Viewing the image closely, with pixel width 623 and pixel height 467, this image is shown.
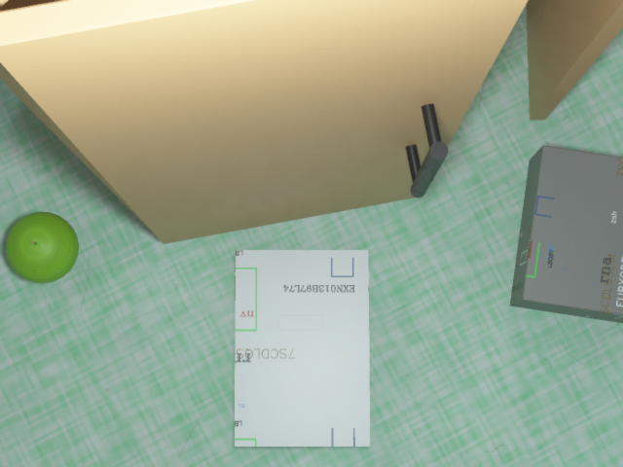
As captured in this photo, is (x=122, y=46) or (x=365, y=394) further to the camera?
(x=365, y=394)

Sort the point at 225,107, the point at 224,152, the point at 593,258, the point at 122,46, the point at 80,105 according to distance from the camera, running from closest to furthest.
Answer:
the point at 122,46
the point at 80,105
the point at 225,107
the point at 224,152
the point at 593,258

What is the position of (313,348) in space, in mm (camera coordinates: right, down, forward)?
(2, 100, 1136)

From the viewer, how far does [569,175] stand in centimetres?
110.2

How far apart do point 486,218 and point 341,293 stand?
0.485 feet

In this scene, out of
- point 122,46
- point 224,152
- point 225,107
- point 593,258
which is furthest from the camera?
point 593,258

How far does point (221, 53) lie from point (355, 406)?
1.950ft

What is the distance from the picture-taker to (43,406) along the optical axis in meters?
1.144

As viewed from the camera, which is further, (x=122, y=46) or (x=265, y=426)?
(x=265, y=426)

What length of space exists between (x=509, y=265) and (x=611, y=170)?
127 millimetres

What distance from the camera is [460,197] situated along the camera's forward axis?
1169 mm

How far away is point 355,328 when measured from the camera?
1.139 m

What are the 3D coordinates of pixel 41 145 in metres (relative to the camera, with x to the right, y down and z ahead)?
(-0.243, -0.079, 1.174)

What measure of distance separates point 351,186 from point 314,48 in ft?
1.409

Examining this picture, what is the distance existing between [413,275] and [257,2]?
2.158 ft

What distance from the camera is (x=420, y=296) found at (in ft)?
3.798

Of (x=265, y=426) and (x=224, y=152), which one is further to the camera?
(x=265, y=426)

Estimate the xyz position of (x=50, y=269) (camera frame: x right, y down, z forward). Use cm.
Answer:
(-22.2, 3.0, 111.1)

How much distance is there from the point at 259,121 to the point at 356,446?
46.3cm

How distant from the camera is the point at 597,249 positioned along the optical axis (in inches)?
43.07

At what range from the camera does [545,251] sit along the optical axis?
3.588 ft

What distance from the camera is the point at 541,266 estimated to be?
3.583ft

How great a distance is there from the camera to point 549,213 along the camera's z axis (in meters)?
1.098
